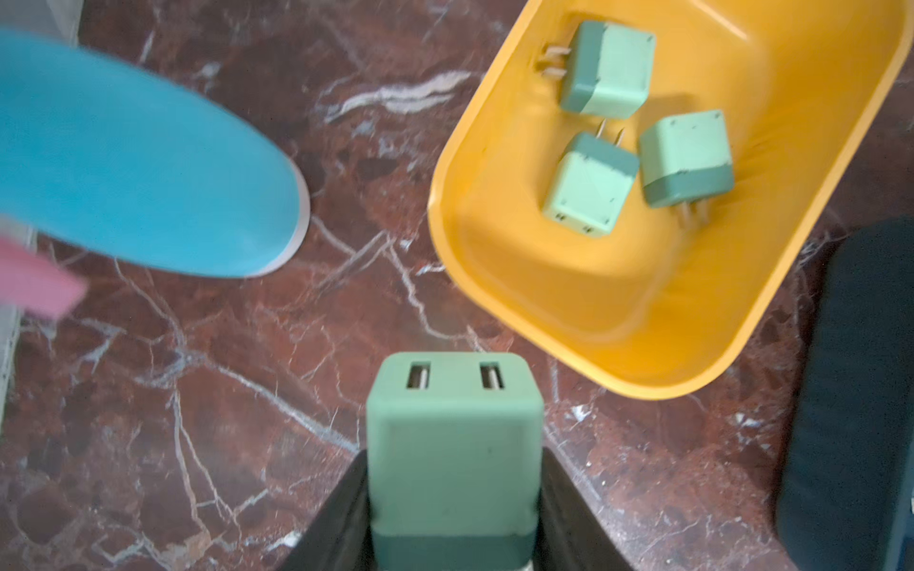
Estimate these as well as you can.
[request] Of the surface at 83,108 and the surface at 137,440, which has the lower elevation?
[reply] surface at 137,440
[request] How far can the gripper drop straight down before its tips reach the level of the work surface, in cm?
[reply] 11.7
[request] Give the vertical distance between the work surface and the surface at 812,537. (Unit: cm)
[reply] 3.1
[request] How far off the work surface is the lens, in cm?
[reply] 21.2
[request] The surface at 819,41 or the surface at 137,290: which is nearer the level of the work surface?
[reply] surface at 137,290
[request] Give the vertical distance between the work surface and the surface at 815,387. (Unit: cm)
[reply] 1.6
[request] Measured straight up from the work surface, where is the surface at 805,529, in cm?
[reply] 2.6
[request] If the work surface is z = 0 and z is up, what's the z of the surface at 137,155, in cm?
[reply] 10.2
